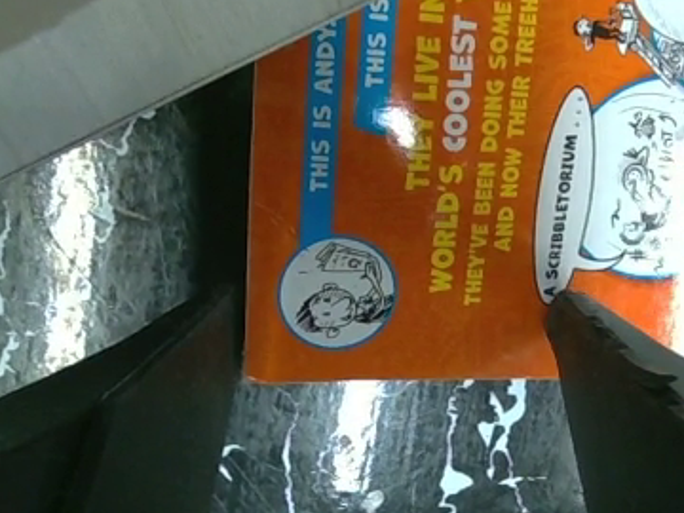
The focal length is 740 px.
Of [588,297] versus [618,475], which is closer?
[618,475]

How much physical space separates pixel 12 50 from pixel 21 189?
0.246 feet

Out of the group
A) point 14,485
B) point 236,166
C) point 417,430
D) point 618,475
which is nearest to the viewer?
point 14,485

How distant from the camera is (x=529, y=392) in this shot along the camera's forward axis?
18.2 cm

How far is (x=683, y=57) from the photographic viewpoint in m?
0.136

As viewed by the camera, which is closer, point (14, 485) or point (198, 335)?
point (14, 485)

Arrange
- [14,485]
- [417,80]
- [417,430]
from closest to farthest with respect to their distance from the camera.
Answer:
[14,485]
[417,80]
[417,430]

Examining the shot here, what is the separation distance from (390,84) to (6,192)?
0.085 m

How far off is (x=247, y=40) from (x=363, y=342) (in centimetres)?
7.1

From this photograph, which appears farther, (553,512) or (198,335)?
(553,512)

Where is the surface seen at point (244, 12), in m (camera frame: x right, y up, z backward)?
(-0.012, 0.030, -0.092)

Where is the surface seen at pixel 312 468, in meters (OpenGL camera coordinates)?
(-0.007, -0.051, -0.183)

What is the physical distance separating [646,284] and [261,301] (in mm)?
78

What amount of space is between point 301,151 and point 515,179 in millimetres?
41

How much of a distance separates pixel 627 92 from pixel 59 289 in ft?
0.413

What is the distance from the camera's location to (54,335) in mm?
170

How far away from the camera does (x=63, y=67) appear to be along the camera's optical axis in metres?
0.092

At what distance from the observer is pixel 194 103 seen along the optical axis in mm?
158

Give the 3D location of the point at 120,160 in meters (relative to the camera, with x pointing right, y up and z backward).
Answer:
(-0.047, 0.020, -0.160)

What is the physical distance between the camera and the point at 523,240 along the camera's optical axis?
143 mm

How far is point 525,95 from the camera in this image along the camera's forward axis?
136mm

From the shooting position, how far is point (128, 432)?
9.1cm

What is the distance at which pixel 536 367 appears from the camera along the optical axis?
15.0 cm
